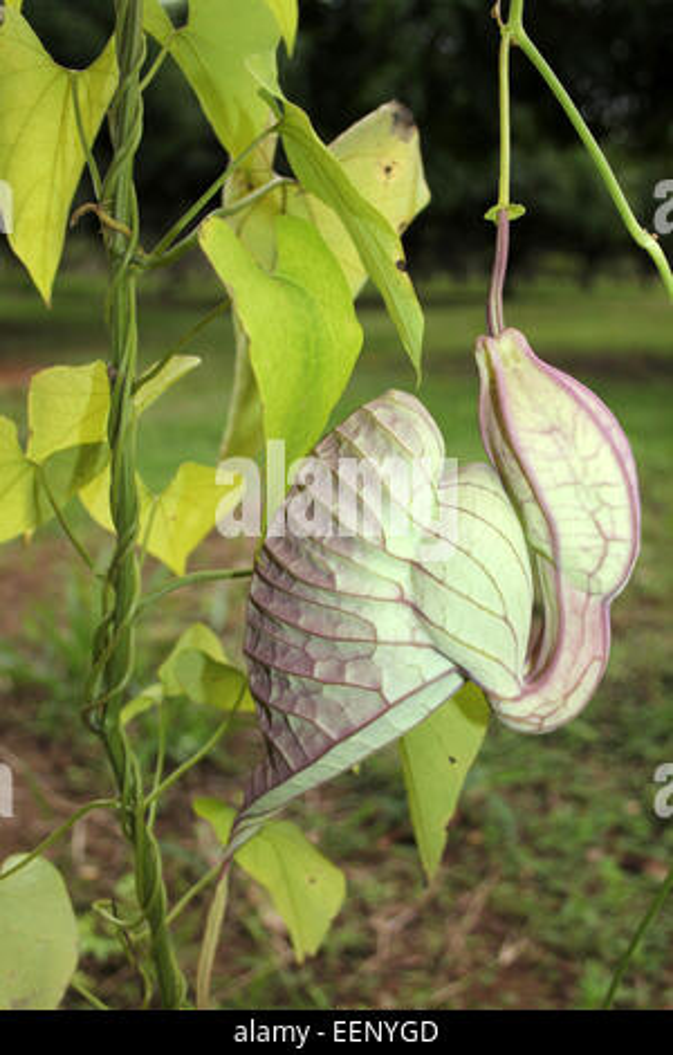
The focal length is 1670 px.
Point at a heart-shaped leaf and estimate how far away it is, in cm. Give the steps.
Pixel: (290, 326)
Edges: (277, 221), (317, 438)
Size in the image = sqrt((317 - 277)**2 + (438 - 221)**2) = 221 px
Physical size ~ 6.7 cm
Depth = focal length * physical size / size in the image = 1670 * 6.7 / 221 = 50.6 cm
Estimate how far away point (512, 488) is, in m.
0.460
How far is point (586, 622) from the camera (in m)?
0.457
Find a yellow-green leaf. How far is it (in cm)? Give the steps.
Pixel: (357, 225)
Edges: (283, 99), (418, 375)
Size in the image = sqrt((418 - 283)**2 + (375 - 99)**2) = 307 px
Physical size ~ 8.8 cm
Depth = focal length * physical size / size in the image = 1670 * 8.8 / 307 = 47.9 cm
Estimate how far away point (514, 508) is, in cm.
46.2
